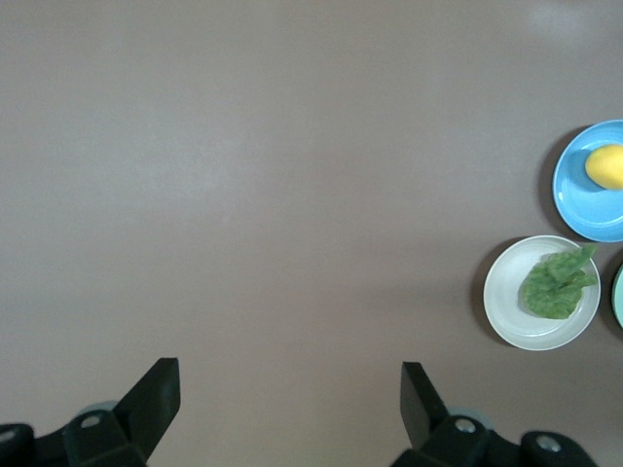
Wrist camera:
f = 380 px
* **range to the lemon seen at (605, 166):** 57.3cm
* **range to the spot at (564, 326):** 64.9cm
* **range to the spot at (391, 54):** 60.8cm
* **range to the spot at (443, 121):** 62.0cm
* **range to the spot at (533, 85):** 61.6cm
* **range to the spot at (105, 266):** 64.0cm
